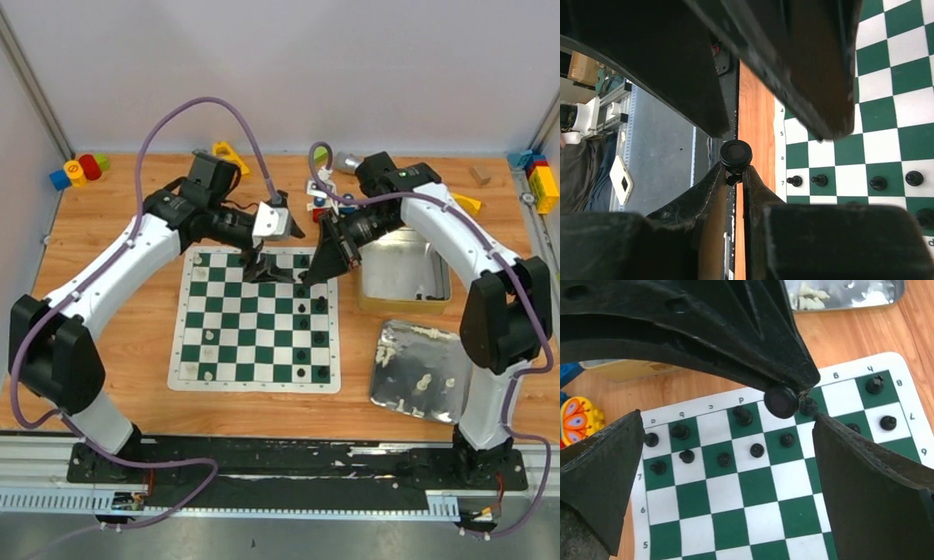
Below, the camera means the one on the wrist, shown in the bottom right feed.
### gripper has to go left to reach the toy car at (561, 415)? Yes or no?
yes

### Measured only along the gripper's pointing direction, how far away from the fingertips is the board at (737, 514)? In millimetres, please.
29 millimetres

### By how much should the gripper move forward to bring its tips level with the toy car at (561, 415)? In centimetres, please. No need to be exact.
13 centimetres

